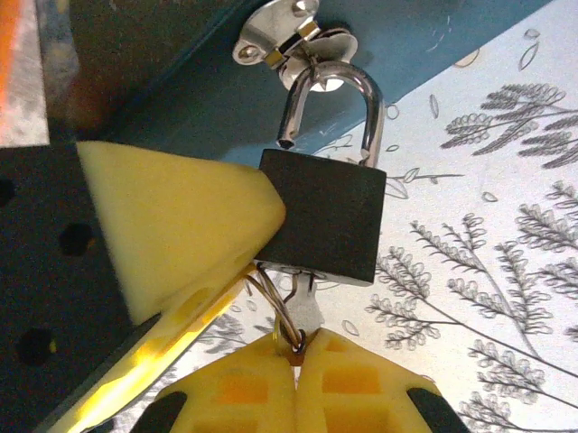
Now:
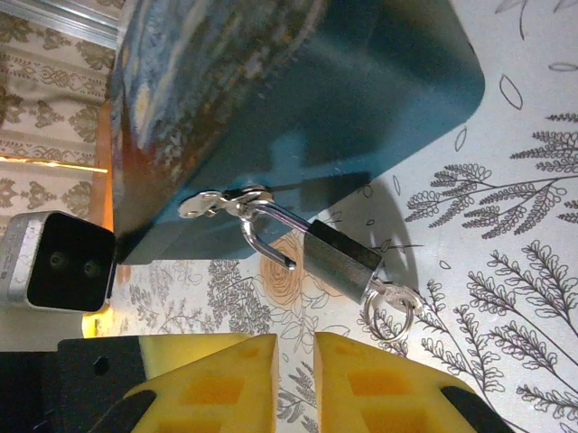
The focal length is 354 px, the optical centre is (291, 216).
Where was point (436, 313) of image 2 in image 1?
[472, 251]
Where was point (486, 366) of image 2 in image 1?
[531, 307]
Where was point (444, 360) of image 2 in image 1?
[477, 302]
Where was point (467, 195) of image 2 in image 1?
[529, 119]
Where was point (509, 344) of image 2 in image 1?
[564, 282]
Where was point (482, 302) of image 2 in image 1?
[535, 238]
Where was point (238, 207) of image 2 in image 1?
moved
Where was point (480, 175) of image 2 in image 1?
[550, 97]
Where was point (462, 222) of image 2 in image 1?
[519, 149]
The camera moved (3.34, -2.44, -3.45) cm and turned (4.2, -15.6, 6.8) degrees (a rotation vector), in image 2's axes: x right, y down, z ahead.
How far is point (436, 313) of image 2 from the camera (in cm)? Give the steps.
In image 1: (472, 251)
Lens distortion: small
With the camera's turn undone = (472, 251) rotated by (-4.2, 15.6, -6.8) degrees = (625, 255)
Shift in x = 625 - 436 = 189 px
Pixels from centre = 625 - 291 = 334 px
Depth = (focal length × move right - pixels from centre × move ahead) / shift = (354 × 3.34 - 334 × (-3.45)) / 189 = (1182.36 - (-1152.3)) / 189 = 2334.66 / 189 = 12.4 cm
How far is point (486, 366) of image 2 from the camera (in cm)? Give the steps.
In image 1: (531, 307)
Lens distortion: small
With the camera's turn undone = (531, 307) rotated by (-4.2, 15.6, -6.8) degrees = (733, 321)
Shift in x = 733 - 486 = 247 px
Pixels from centre = 733 - 291 = 442 px
Depth = (focal length × move right - pixels from centre × move ahead) / shift = (354 × 3.34 - 442 × (-3.45)) / 247 = (1182.36 - (-1524.9)) / 247 = 2707.26 / 247 = 11.0 cm
